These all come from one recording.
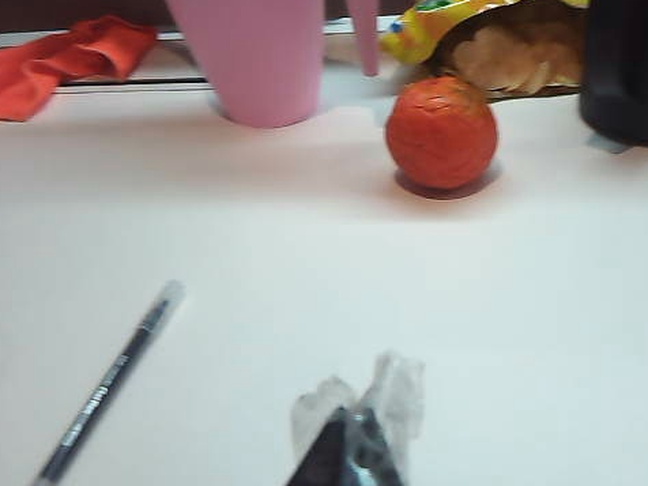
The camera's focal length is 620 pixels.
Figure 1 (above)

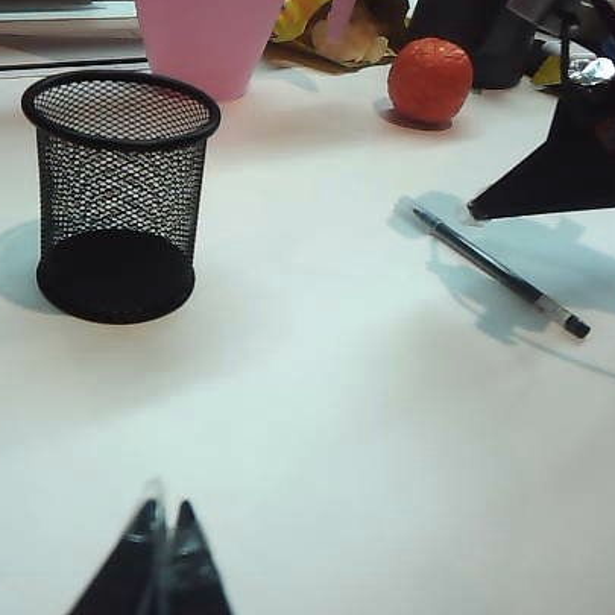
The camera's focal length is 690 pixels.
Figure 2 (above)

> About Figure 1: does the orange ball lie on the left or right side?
Right.
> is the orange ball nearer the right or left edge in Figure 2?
Right.
